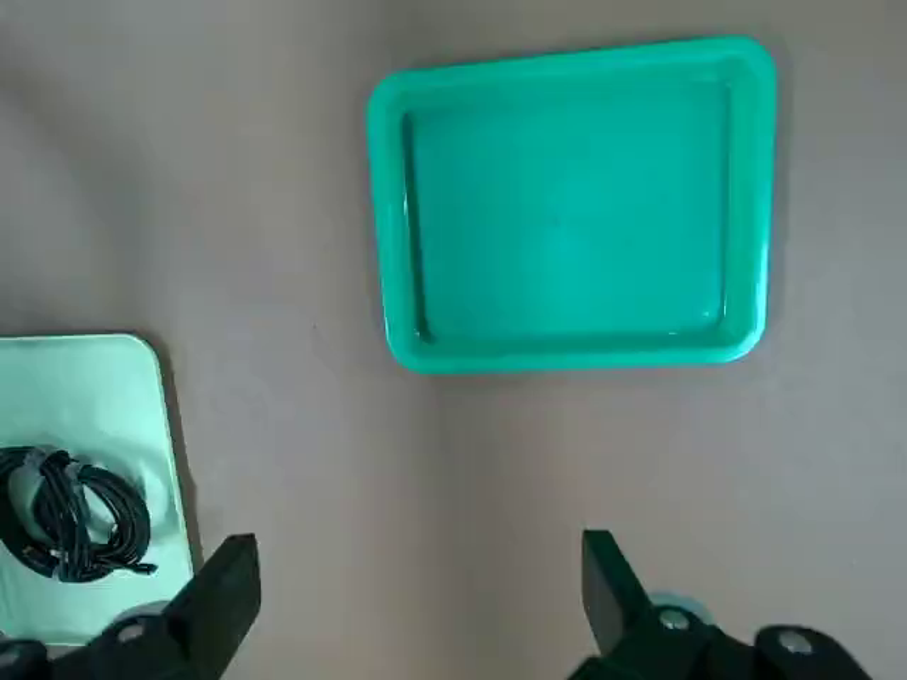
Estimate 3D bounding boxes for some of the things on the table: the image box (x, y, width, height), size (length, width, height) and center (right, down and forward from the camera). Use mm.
1. green plastic tray: [367, 37, 410, 336], [334, 268, 26], [100, -108, 485] mm

